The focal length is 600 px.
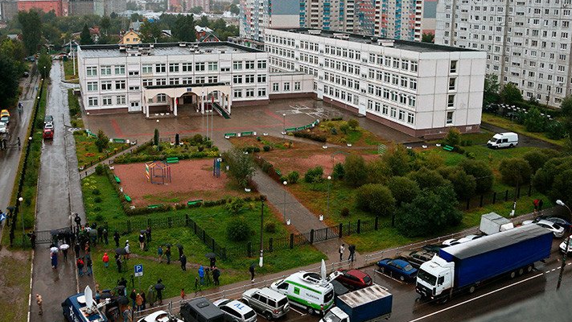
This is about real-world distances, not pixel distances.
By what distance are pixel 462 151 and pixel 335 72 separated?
23.9m

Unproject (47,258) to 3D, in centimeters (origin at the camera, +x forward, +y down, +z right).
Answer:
(2942, 475, -1172)

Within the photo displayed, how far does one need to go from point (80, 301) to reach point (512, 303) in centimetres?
1771

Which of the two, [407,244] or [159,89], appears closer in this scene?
[407,244]

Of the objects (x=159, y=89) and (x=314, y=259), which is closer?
(x=314, y=259)

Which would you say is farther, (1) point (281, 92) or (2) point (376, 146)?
(1) point (281, 92)

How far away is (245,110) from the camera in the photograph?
67008mm

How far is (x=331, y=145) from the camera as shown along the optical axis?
5230 centimetres

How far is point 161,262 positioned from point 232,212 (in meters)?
7.53

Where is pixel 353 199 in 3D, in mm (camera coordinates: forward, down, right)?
(38676, 2467, 4364)

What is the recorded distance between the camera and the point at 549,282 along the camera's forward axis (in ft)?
90.2

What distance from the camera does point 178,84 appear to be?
6622 centimetres

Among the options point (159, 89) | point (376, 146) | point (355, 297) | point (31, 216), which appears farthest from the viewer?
point (159, 89)

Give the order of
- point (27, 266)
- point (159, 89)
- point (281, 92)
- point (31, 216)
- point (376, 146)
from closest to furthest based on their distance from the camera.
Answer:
1. point (27, 266)
2. point (31, 216)
3. point (376, 146)
4. point (159, 89)
5. point (281, 92)

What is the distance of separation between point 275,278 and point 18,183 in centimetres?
2190

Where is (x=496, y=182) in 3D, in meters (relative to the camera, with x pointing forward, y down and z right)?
(42.45, 1.51, 14.95)

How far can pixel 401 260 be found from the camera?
93.7 feet

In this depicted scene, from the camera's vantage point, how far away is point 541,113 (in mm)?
63060

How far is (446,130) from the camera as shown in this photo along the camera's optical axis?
56.8 meters

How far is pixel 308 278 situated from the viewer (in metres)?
25.1

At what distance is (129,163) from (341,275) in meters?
24.1

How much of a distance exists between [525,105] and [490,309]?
49.9 meters

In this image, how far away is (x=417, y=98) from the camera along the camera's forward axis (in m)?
54.7
